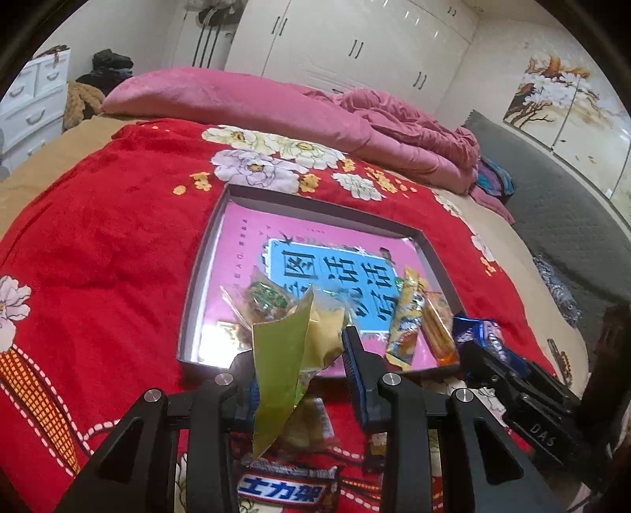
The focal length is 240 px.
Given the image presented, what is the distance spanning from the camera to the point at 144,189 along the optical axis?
254mm

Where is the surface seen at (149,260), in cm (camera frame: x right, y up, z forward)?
(-15.7, 1.0, 20.0)

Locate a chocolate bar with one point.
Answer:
(288, 487)

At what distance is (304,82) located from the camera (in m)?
1.942

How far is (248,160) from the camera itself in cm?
36.3

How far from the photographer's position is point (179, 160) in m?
0.322

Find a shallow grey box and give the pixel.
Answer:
(204,272)

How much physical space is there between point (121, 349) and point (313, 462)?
6.50 inches

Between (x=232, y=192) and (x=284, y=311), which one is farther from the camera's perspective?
(x=232, y=192)

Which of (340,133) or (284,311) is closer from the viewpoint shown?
(284,311)

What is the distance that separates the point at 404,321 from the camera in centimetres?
22.7

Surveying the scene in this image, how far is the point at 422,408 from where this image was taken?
2.38 inches

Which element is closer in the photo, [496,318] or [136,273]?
[136,273]

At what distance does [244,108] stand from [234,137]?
0.122m

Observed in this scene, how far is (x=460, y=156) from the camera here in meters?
0.797

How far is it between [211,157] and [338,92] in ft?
7.981

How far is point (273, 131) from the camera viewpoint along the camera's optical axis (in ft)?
1.675

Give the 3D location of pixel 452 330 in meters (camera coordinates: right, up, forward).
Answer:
(0.112, -0.048, 0.167)

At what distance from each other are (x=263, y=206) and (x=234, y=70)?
2492 millimetres

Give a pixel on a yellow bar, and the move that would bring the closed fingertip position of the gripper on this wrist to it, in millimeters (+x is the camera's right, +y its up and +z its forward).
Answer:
(405, 322), offset (93, -17, 93)
